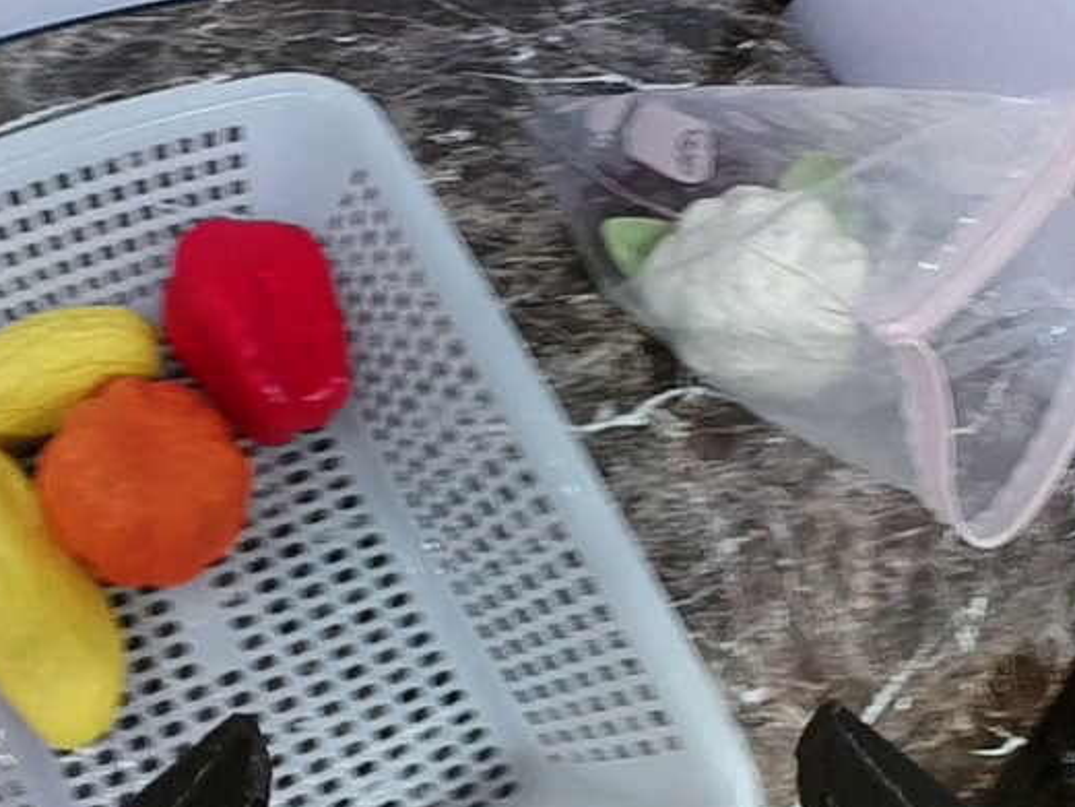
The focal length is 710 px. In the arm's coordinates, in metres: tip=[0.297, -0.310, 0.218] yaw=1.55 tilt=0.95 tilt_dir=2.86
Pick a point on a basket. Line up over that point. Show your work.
Basket: pixel (463, 663)
Spot straight below the gripper: (367, 729)
Gap right in the image ≈ 0.040 m
Gap up in the image ≈ 0.030 m
Image right, in the arm's axes = (cos(yaw), sin(yaw)) = (cos(1.55), sin(1.55)) = (0.021, 1.000)
Image up, in the arm's axes = (-sin(yaw), cos(yaw)) = (-1.000, 0.021)
Move = gap right * image right + gap up * image up = 0.040 * (0.021, 1.000) + 0.030 * (-1.000, 0.021) = (-0.029, 0.041) m
Goal = tip + move = (0.297, -0.310) + (-0.029, 0.041) = (0.268, -0.269) m
Distance to move = sqrt((-0.029)^2 + 0.041^2) = 0.050 m
Lined up to begin with (within 0.02 m)? 0.050 >= 0.02, so no
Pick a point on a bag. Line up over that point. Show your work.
Bag: pixel (962, 261)
Spot straight below the gripper: (367, 729)
Gap right in the image ≈ 0.096 m
Gap up in the image ≈ 0.093 m
Image right, in the arm's axes = (cos(yaw), sin(yaw)) = (cos(1.55), sin(1.55)) = (0.021, 1.000)
Image up, in the arm's axes = (-sin(yaw), cos(yaw)) = (-1.000, 0.021)
Move = gap right * image right + gap up * image up = 0.096 * (0.021, 1.000) + 0.093 * (-1.000, 0.021) = (-0.091, 0.098) m
Goal = tip + move = (0.297, -0.310) + (-0.091, 0.098) = (0.206, -0.212) m
Distance to move = sqrt((-0.091)^2 + 0.098^2) = 0.134 m
Lined up to begin with (within 0.02 m)? 0.134 >= 0.02, so no
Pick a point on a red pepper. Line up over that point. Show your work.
Red pepper: pixel (252, 312)
Spot straight below the gripper: (367, 729)
Gap right in the image ≈ -0.062 m
Gap up in the image ≈ 0.146 m
Image right, in the arm's axes = (cos(yaw), sin(yaw)) = (cos(1.55), sin(1.55)) = (0.021, 1.000)
Image up, in the arm's axes = (-sin(yaw), cos(yaw)) = (-1.000, 0.021)
Move = gap right * image right + gap up * image up = -0.062 * (0.021, 1.000) + 0.146 * (-1.000, 0.021) = (-0.147, -0.059) m
Goal = tip + move = (0.297, -0.310) + (-0.147, -0.059) = (0.150, -0.369) m
Distance to move = sqrt((-0.147)^2 + (-0.059)^2) = 0.158 m
Lined up to begin with (within 0.02 m)? 0.158 >= 0.02, so no
